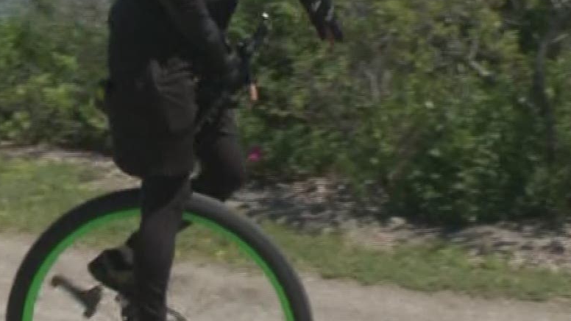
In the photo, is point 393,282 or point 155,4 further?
point 393,282

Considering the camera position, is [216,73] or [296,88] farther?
[296,88]

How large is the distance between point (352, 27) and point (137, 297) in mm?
3731

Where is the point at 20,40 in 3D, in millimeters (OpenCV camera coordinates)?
(-2085, -947, 9590)

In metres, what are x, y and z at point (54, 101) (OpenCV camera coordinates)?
(-1.70, -0.43, 9.00)

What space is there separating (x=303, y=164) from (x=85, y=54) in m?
2.07

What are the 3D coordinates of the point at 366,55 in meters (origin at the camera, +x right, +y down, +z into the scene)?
(0.48, -0.63, 7.27)

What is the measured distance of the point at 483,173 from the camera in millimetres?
6883

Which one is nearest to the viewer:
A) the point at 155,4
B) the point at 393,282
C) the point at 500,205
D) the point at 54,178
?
the point at 155,4

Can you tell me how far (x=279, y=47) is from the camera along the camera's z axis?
26.4 feet

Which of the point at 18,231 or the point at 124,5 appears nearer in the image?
the point at 124,5

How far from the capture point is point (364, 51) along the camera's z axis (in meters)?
7.25

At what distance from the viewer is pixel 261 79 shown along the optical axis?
7.96m

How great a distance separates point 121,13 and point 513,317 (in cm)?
253

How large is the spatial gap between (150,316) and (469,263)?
9.34 ft

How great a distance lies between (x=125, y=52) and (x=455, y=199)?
12.0 ft

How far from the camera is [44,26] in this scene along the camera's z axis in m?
9.48

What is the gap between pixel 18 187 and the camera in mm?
7846

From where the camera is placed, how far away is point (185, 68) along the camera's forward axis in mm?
3602

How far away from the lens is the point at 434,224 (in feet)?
23.1

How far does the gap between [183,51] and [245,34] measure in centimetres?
459

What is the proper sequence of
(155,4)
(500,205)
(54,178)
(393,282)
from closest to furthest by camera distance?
(155,4)
(393,282)
(500,205)
(54,178)

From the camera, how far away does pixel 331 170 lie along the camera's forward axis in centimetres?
787
